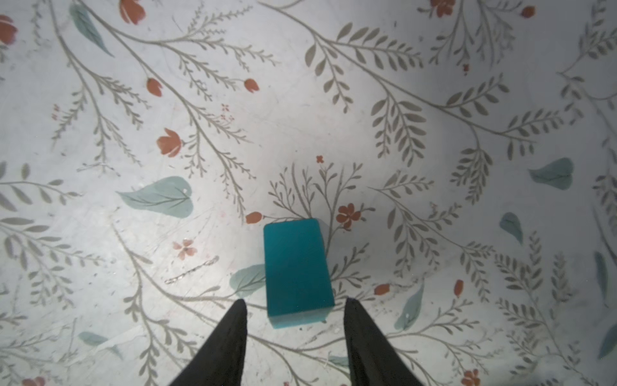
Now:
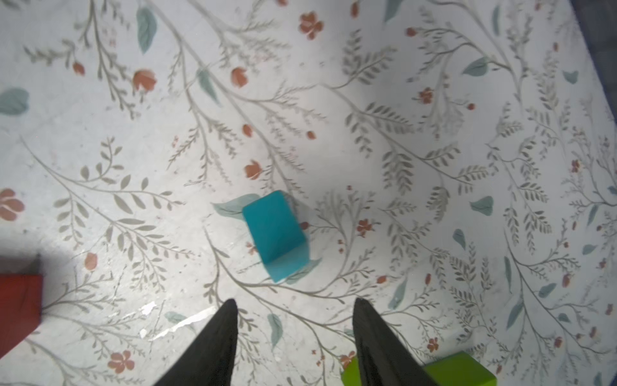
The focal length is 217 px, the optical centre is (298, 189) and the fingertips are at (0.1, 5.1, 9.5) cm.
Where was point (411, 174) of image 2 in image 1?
[422, 133]
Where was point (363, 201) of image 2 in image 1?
[344, 178]
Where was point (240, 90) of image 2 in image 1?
[137, 29]
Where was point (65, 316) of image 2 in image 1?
out of view
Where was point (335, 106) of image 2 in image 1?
[286, 36]
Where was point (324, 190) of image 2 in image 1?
[280, 165]
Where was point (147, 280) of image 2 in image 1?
[49, 293]
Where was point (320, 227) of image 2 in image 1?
[279, 219]
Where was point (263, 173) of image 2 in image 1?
[185, 146]
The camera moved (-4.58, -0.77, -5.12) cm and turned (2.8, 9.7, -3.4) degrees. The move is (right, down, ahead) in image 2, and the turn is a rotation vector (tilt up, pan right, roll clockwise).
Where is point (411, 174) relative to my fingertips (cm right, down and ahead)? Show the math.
Same point in image 1: (422, 133)
Lens distortion: small
With the camera's turn undone = (422, 133) rotated by (-2.8, -9.7, 3.4) degrees = (379, 154)
Parallax in x = 379 - 411 = -32 px
Pixels from centre = 379 - 298 = 81 px
Depth = (focal length × move right - pixels from centre × move ahead) / parallax = (217 × (-4.58) - 81 × (-5.12)) / (-32) = (-993.86 - (-414.72)) / (-32) = -579.14 / (-32) = 18.1 cm
Right of the camera ≈ 9.4 cm
Down from the camera ≈ -1.1 cm
Offset = (right, down, depth) - fingertips = (9.4, -1.1, 18.1) - (0.1, 5.1, 9.5) = (9.3, -6.2, 8.6) cm
Between the fingers? no
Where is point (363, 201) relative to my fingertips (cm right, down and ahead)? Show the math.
Same point in image 1: (344, 178)
Lens distortion: small
With the camera's turn undone = (344, 178) rotated by (-2.8, -9.7, 3.4) degrees = (307, 190)
Parallax in x = 307 - 363 = -56 px
Pixels from centre = 307 - 298 = 9 px
Depth = (focal length × move right - pixels from centre × move ahead) / parallax = (217 × (-4.58) - 9 × (-5.12)) / (-56) = (-993.86 - (-46.08)) / (-56) = -947.78 / (-56) = 16.9 cm
Right of the camera = (x - centre x) × depth / focal length = (363 - 298) × 16.9 / 217 = 5.1 cm
Down from the camera = (y - centre y) × depth / focal length = (201 - 189) × 16.9 / 217 = 0.9 cm
Offset = (right, down, depth) - fingertips = (5.1, 0.9, 16.9) - (0.1, 5.1, 9.5) = (5.0, -4.2, 7.4) cm
Between the fingers? no
